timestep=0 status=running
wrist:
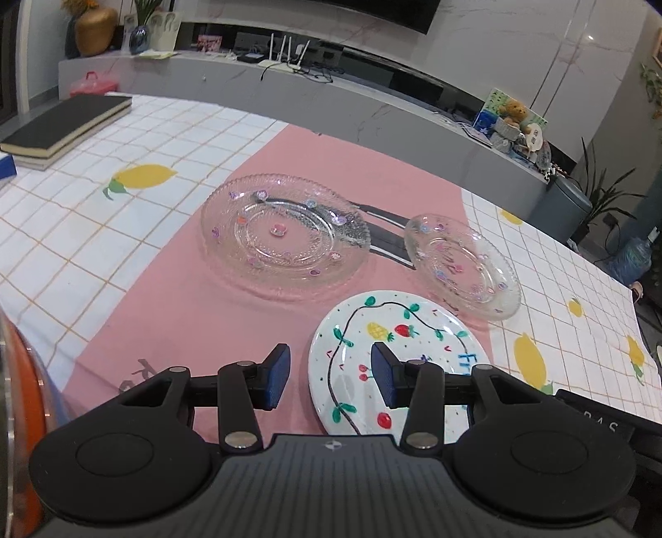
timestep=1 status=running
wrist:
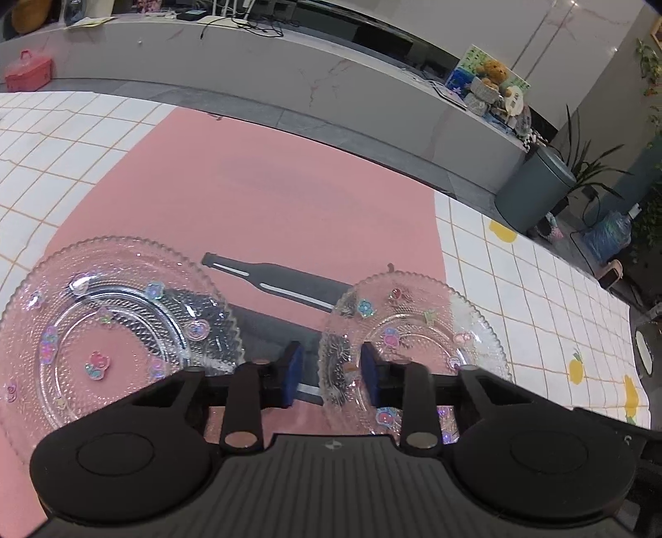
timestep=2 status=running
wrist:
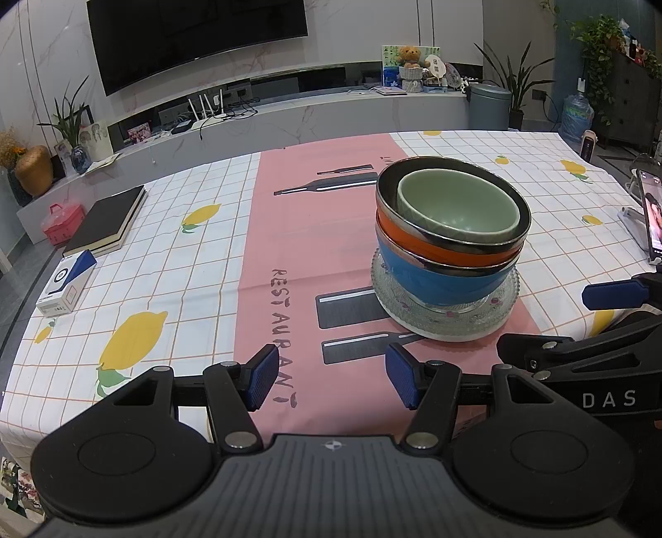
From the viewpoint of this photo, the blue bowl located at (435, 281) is 20.8 centimeters away.
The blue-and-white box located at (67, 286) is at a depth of 32.5 centimeters.
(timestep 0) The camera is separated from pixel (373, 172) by 39.6 centimeters.
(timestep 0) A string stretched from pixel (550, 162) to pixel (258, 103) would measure 161.3 centimeters.
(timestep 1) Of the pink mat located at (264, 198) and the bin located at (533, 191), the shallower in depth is the pink mat.
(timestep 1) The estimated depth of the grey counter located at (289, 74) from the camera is 101.6 centimeters.
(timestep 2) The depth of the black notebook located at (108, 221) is 45.8 centimeters.
